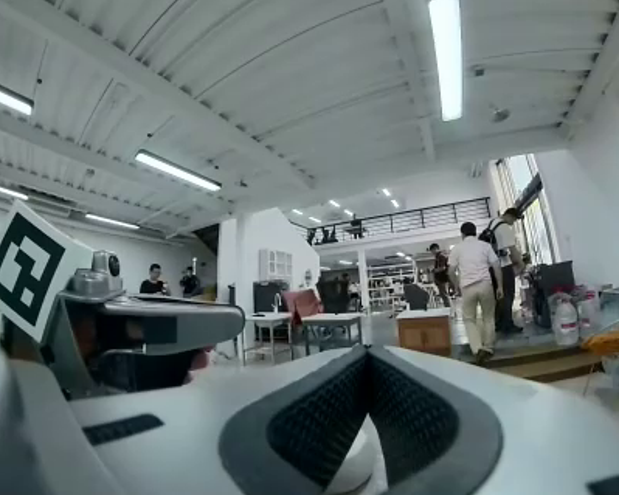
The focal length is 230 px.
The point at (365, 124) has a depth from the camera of 2.5 metres.
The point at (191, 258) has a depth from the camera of 6.6 metres.
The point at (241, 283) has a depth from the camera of 4.4 metres.
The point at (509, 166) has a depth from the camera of 4.4 metres.
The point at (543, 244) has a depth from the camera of 3.5 metres.
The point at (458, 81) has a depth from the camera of 1.3 metres.
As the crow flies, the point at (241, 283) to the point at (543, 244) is 6.4 metres.
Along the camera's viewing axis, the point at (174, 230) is 6.0 metres out.
